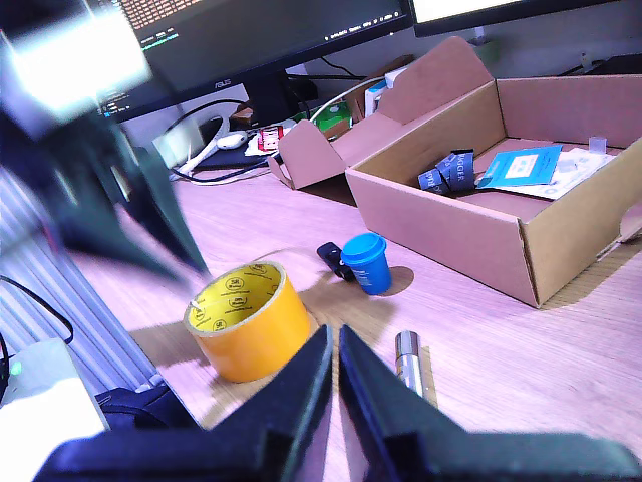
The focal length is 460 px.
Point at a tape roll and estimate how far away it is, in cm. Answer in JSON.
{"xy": [252, 321], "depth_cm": 31.8}
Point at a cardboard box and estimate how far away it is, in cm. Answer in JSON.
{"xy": [492, 215], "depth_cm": 27.0}
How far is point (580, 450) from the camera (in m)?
0.054
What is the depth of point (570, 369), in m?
0.251
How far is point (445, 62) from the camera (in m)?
0.534
